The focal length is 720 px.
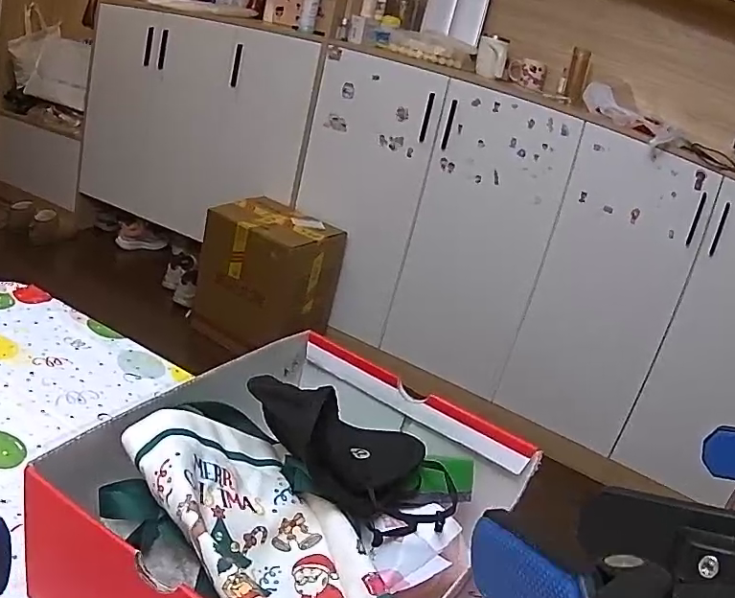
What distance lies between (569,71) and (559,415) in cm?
101.0

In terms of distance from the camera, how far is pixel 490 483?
20.02 inches

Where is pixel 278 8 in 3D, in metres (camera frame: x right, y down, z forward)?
(-0.277, -1.006, 2.325)

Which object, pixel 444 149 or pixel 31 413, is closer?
pixel 31 413

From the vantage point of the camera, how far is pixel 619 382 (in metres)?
1.944

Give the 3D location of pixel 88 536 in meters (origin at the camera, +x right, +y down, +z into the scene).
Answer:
(-0.136, 0.118, 0.322)

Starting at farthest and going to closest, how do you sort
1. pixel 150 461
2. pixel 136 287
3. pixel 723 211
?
pixel 136 287
pixel 723 211
pixel 150 461

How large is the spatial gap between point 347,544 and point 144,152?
93.07 inches

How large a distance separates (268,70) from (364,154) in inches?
16.73

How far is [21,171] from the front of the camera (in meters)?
2.851

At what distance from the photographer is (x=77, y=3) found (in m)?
2.696

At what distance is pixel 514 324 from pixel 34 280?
1623 mm

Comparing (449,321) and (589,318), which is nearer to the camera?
(589,318)

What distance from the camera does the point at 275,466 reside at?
43.6cm

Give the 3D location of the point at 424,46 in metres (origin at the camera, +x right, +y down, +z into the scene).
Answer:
(0.190, -0.766, 2.098)

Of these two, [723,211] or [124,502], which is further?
[723,211]

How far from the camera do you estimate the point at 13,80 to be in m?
2.813

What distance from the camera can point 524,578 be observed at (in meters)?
0.112

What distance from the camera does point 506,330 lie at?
2.062 metres

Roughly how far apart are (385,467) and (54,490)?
19.6cm

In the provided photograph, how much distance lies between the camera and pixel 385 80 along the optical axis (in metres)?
2.042

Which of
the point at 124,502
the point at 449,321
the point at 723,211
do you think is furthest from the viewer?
the point at 449,321

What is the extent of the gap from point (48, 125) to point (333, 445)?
2.748m
